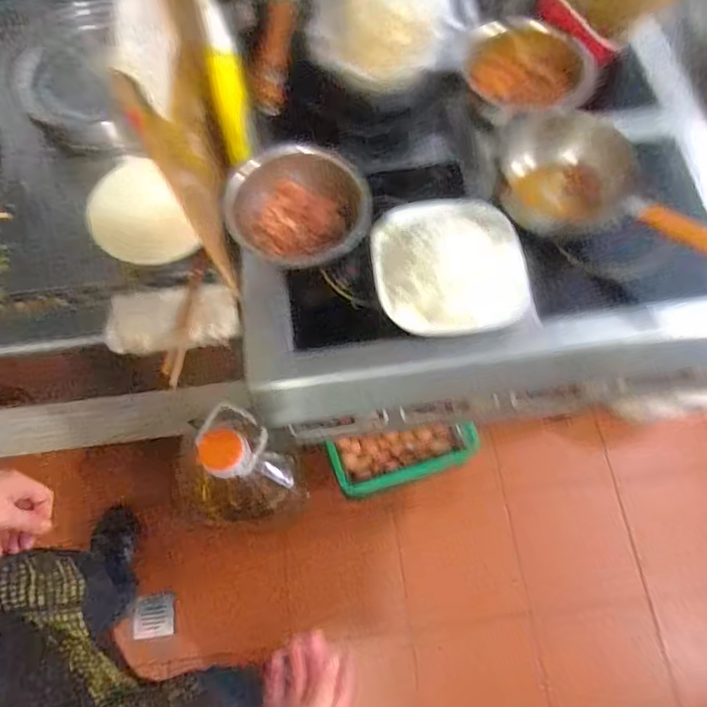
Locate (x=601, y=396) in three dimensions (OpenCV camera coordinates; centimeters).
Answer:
(44.6, 7.8, 97.8)

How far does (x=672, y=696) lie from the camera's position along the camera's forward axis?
1.360m

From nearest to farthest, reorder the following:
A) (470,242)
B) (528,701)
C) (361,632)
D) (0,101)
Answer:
(470,242), (0,101), (528,701), (361,632)

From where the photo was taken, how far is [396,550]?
1532mm

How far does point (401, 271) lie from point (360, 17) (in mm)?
339

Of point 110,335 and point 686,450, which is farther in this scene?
point 686,450

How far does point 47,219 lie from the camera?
38.56 inches

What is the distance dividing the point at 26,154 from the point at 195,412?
61.5 centimetres

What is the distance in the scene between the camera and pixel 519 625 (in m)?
1.437

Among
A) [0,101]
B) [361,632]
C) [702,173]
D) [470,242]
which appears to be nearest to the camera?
[470,242]

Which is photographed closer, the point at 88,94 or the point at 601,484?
the point at 88,94

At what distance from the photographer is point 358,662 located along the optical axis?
1.394m

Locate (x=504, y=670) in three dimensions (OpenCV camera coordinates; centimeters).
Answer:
(37.4, 78.4, 134.3)

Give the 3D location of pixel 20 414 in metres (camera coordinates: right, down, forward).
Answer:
(-0.701, 0.128, 1.144)

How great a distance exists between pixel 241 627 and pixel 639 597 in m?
1.081

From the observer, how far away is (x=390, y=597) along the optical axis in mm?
1480

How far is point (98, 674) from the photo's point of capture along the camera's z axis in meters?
0.572

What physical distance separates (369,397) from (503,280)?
0.854 ft

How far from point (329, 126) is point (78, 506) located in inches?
49.03

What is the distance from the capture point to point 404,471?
1292 millimetres

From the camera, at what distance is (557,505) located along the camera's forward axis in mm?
1556

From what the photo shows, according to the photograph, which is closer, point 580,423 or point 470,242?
point 470,242

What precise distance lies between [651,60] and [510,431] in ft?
3.242
